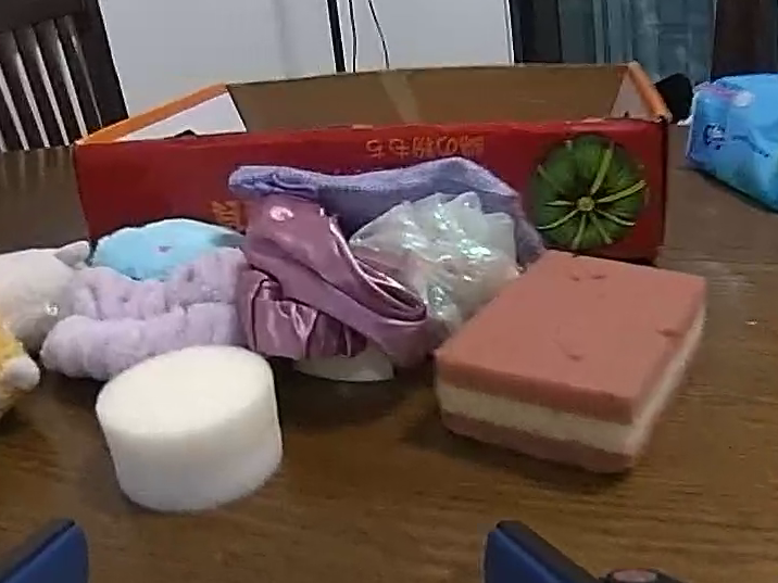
Query: What's the camera's distance to the cardboard box @ (155,164), in centimetres? Roughly is fine.
Result: 43 cm
Query: what depth is the white foam cylinder @ (191,419) at
Give it in centimetres. Roughly is fine.
Result: 25 cm
Query: teleop here, will the white foam cylinder @ (191,419) fit between the pads at 4.4 cm open? Yes or no?
Result: No
Query: Report the depth value at the blue tissue pack @ (772,135). Give it in centimetres. Roughly is fine.
Result: 42 cm
